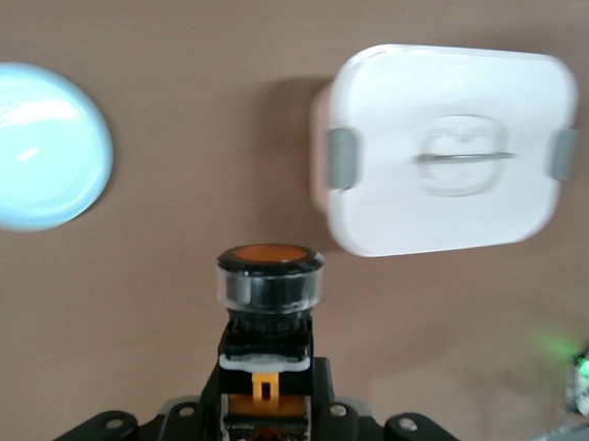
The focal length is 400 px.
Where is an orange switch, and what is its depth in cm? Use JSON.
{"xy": [270, 290], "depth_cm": 12.0}
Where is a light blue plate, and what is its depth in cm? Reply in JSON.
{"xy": [25, 146], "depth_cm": 47.8}
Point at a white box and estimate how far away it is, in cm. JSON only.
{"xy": [443, 146], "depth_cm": 47.0}
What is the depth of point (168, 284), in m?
0.581
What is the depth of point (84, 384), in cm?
58.6
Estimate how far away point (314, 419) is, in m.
0.122
